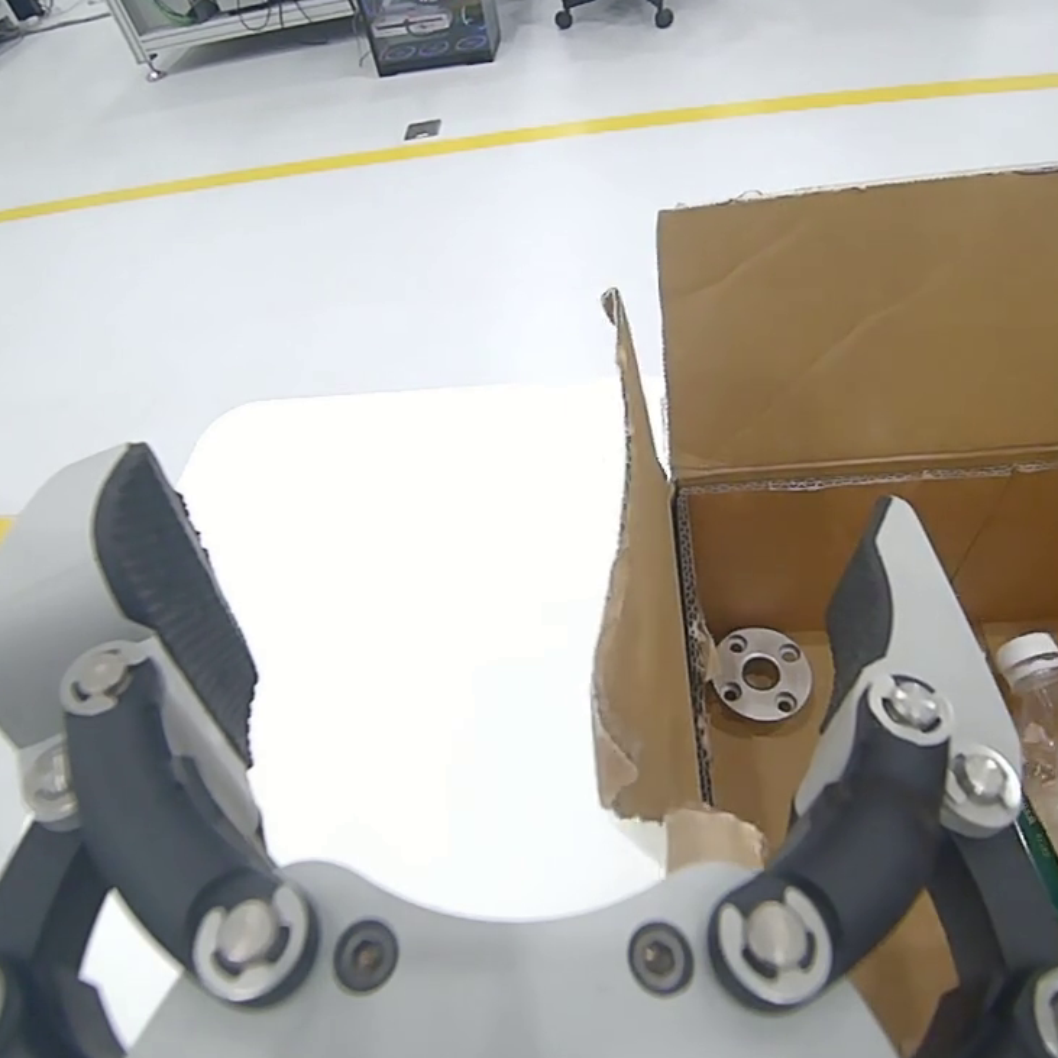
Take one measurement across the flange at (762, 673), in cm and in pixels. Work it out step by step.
True span: about 5.6 cm
Edge pixels: (762, 627), (762, 725)
Span in the image = 725 - 627 = 98 px
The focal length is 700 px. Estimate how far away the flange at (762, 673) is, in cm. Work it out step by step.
Distance = focal length * true span / span in the image = 700 * 5.6 / 98 = 40.0 cm
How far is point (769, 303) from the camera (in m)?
0.284
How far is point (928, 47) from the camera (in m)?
2.159
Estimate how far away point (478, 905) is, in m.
0.367
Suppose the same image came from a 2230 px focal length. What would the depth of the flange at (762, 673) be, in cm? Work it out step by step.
Distance = focal length * true span / span in the image = 2230 * 5.6 / 98 = 127.4 cm
